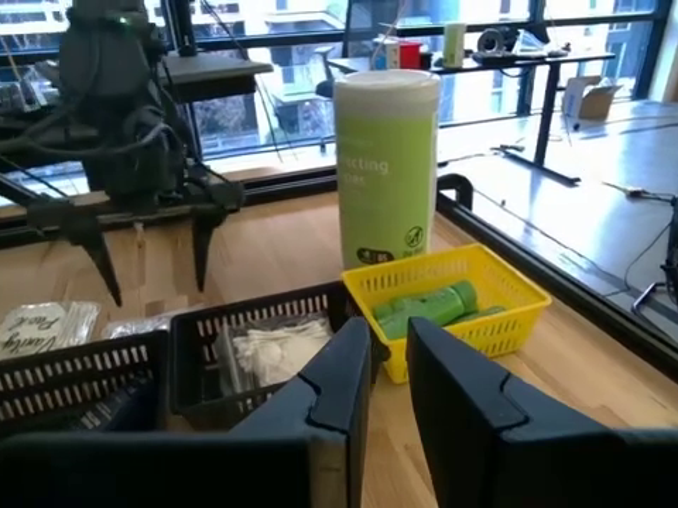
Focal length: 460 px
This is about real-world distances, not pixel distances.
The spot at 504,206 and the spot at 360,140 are 101.7 inches apart.
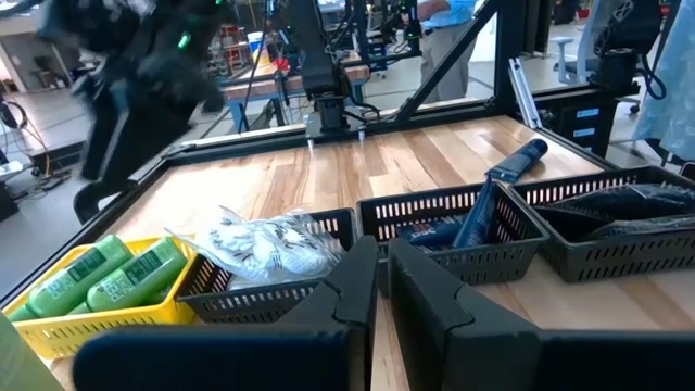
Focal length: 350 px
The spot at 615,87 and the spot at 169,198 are 34.4 inches apart.
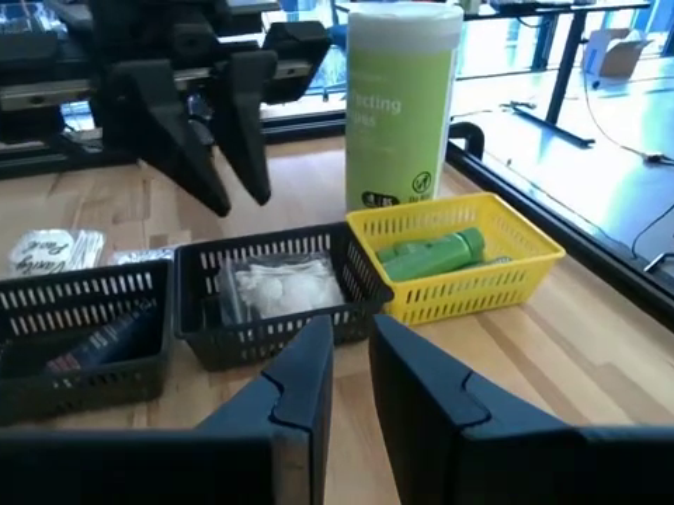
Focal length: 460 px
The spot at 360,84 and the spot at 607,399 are 12.8 inches apart.
